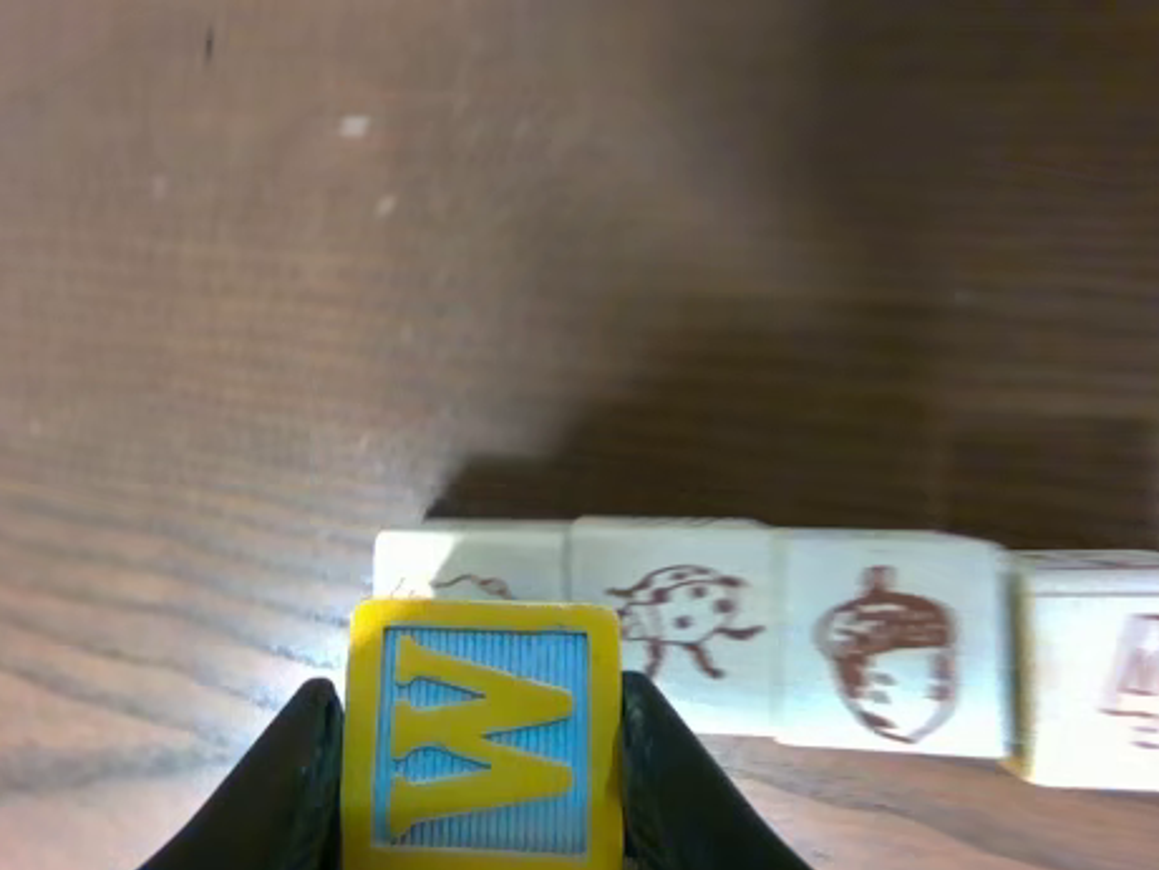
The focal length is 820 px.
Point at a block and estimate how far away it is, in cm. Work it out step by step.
Pixel: (485, 679)
Opposite edges: (342, 743), (617, 752)
Apparent span = sqrt((617 - 342)^2 + (752 - 743)^2) = 275 px
Actual span ≈ 2.8 cm
Distance = focal length * actual span / apparent span = 820 * 2.8 / 275 = 8.3 cm
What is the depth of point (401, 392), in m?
0.161
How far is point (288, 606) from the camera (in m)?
0.164
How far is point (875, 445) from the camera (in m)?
0.144
